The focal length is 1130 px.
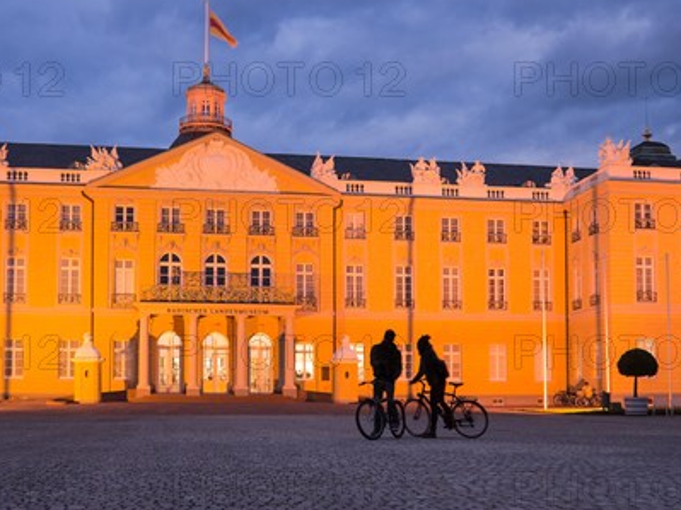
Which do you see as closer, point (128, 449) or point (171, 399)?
point (128, 449)

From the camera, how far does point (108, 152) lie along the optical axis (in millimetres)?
61030

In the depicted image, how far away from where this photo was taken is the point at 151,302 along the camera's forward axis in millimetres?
53417

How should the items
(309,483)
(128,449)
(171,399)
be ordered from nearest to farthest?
1. (309,483)
2. (128,449)
3. (171,399)

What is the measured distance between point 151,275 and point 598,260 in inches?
881

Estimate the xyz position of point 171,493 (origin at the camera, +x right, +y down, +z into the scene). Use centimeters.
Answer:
(-179, 254, 1196)

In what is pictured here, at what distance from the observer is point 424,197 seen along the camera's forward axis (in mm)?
59932

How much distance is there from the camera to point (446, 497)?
37.4 feet

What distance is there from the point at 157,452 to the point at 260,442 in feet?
9.86

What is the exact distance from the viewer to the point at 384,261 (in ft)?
196

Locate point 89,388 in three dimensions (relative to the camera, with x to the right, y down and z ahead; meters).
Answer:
(-10.55, 5.60, 47.42)

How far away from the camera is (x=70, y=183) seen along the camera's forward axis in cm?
5720

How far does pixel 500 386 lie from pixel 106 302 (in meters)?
21.0

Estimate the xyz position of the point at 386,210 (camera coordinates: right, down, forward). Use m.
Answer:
(2.44, -2.35, 59.83)

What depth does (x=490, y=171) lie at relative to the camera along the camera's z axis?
65354 millimetres

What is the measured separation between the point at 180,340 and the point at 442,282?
1433cm

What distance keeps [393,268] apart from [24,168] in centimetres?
1980

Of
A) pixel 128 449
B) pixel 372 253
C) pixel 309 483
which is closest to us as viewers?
pixel 309 483

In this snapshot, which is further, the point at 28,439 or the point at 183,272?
the point at 183,272

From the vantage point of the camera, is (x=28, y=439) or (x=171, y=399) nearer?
(x=28, y=439)

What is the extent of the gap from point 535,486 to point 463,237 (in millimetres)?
48530

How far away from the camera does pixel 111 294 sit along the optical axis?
5629 centimetres

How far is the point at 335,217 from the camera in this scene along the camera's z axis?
59.2 metres
